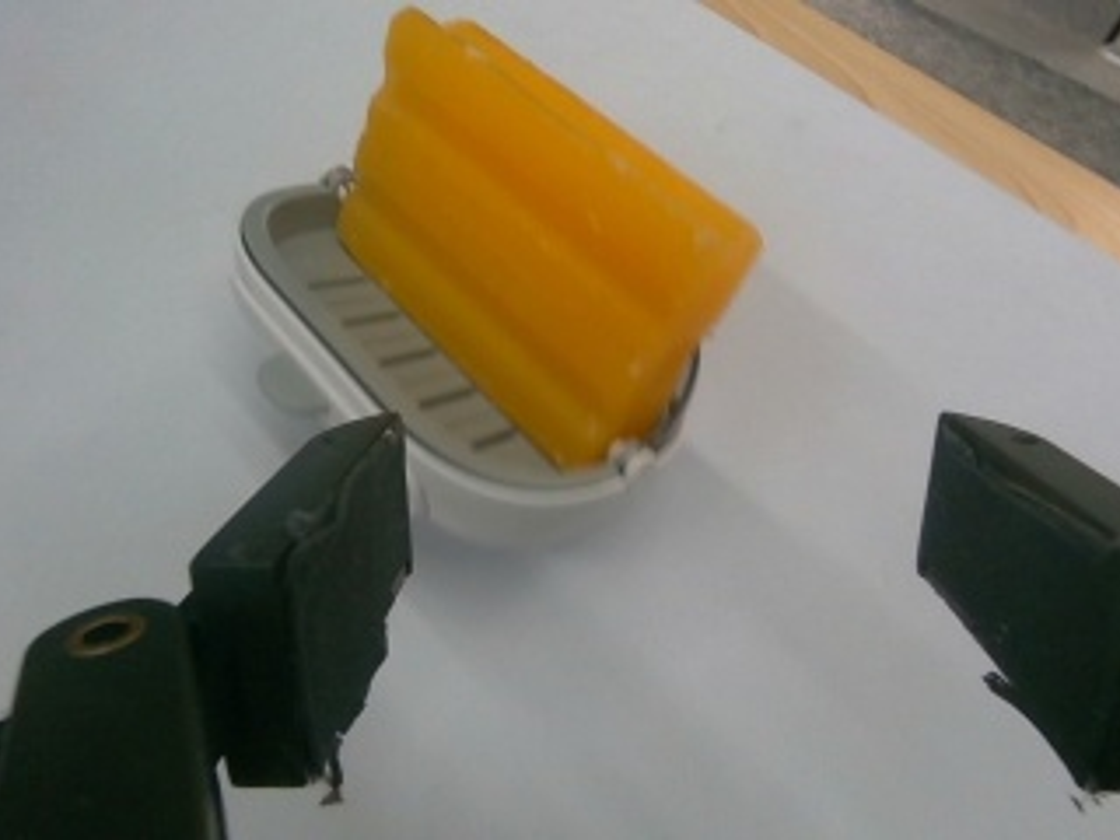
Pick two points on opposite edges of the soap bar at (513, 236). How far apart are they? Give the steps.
True size: about 6.9 cm
Edge pixels: (437, 341), (600, 118)
Size in the image = sqrt((600 - 437)^2 + (341 - 118)^2) = 276 px
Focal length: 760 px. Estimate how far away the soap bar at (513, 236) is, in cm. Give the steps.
Depth = focal length * true size / size in the image = 760 * 6.9 / 276 = 19.0 cm
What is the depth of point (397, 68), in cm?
19.6
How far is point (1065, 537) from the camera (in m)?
0.074
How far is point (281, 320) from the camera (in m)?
0.198
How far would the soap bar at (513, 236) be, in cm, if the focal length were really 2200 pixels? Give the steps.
Depth = focal length * true size / size in the image = 2200 * 6.9 / 276 = 55.0 cm
